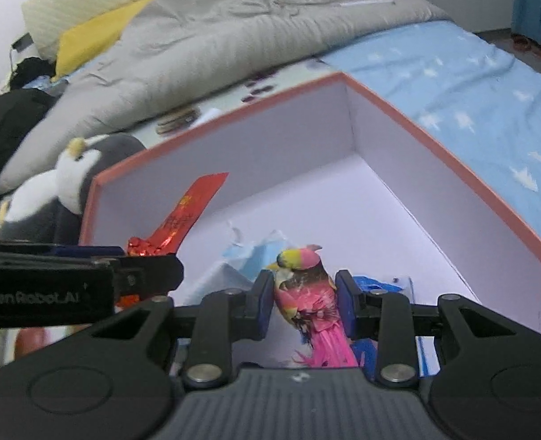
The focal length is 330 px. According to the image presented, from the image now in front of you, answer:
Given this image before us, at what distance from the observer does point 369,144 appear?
0.351 meters

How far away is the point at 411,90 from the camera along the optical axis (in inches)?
18.37

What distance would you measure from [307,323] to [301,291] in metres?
0.014

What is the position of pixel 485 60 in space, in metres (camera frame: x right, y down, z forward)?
(0.406, -0.302, 0.480)

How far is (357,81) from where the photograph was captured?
0.300m

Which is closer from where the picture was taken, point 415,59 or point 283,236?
point 283,236

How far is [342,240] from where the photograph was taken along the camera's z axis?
329mm

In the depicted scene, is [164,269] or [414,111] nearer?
[164,269]

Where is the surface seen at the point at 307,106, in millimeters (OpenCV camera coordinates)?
(39, -124, 346)

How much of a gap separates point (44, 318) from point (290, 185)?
33.7cm

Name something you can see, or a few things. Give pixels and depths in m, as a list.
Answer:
- pink toy parrot (308, 293): 0.136 m

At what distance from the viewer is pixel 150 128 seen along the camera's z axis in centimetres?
60.6

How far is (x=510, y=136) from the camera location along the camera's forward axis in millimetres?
348

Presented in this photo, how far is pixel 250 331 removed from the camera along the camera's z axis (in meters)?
0.092

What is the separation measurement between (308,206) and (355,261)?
0.091m

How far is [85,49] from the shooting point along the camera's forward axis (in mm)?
1332

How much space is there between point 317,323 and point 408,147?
195mm

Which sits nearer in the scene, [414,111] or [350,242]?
[350,242]
